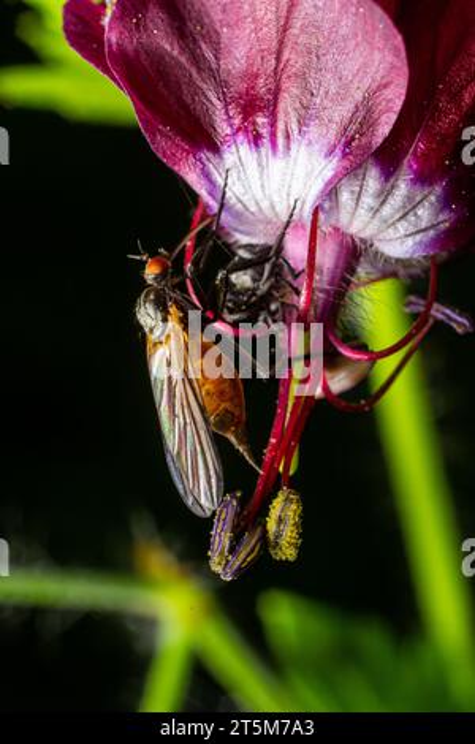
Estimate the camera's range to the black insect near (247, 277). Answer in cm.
Approx. 8.8 cm.
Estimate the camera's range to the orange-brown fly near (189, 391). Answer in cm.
Approx. 8.5 cm.
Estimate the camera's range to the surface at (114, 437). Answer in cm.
Approx. 11.8 cm.
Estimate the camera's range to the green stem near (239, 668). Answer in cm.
Approx. 10.9 cm.
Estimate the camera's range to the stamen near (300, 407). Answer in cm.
Approx. 8.6 cm.
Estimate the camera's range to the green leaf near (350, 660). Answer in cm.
Approx. 11.0 cm.
